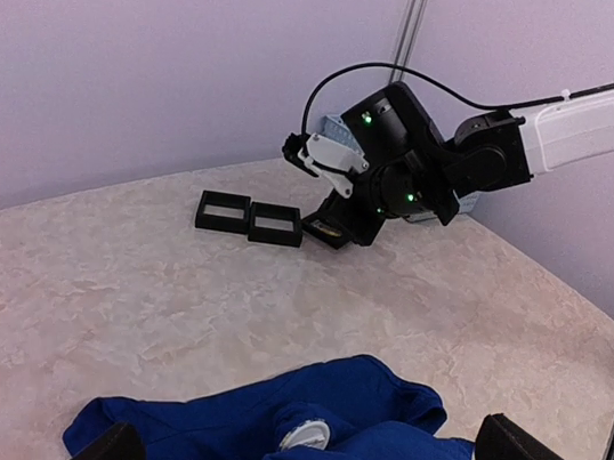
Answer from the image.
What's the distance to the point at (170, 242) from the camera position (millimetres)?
It's roughly 472 millimetres from the lens.

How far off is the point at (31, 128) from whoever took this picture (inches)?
It's about 17.3 inches away.

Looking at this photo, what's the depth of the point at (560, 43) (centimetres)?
The point at (560, 43) sits about 57.3 centimetres away.

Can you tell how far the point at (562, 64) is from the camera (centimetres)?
Looks like 58.4 centimetres.

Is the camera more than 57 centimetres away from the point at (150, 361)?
No.

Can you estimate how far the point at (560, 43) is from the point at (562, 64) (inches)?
1.5 inches

